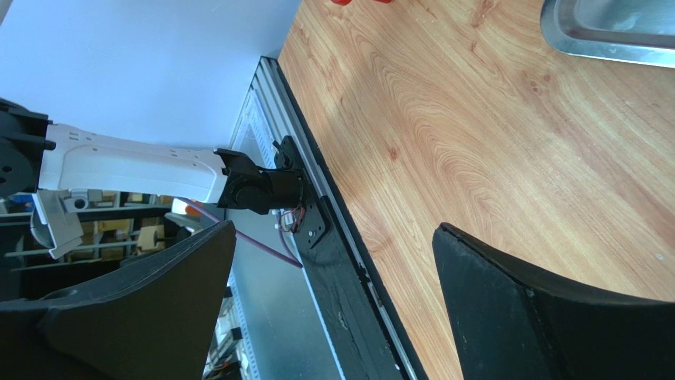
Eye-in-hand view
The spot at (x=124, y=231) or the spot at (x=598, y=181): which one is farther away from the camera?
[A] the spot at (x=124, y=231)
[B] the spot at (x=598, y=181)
[A]
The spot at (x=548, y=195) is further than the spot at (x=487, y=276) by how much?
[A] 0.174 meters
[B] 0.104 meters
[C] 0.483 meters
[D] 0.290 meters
[A]
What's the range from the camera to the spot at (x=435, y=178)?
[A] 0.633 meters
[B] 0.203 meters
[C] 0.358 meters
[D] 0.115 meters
[C]
